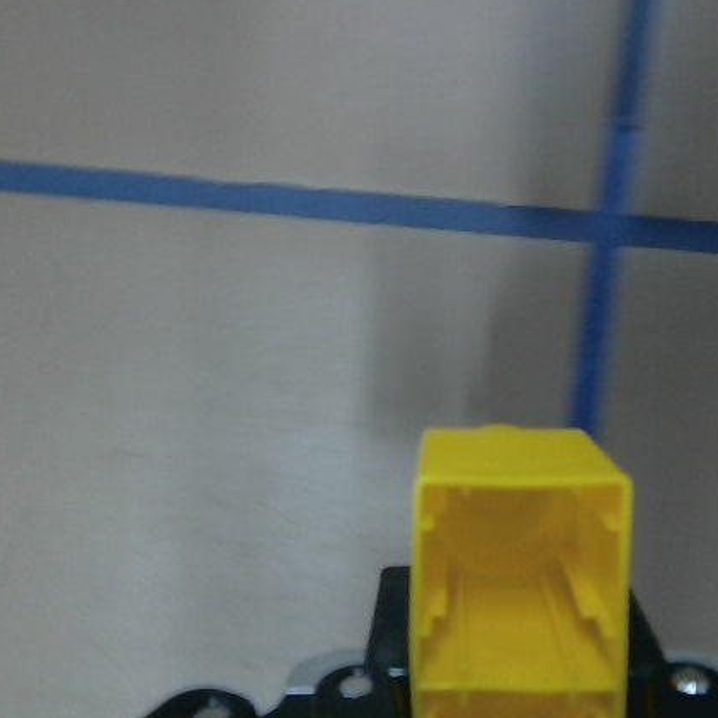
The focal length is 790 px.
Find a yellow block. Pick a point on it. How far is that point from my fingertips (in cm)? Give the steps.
Where the fingertips would meet: pixel (509, 605), depth ≈ 16.0 cm
Yellow block: pixel (521, 575), depth ≈ 15.6 cm
Forward = object depth − fingertip depth = 15.6 − 16.0 = -0.4 cm
Right of the fingertips ≈ 0.2 cm
Down from the fingertips ≈ -0.7 cm
Straight-line distance = √(forward² + right² + down²) = √((-0.4)² + 0.2² + (-0.7)²) = 0.8 cm
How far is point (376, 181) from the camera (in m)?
0.255
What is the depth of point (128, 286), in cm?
25.7
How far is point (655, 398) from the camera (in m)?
0.256
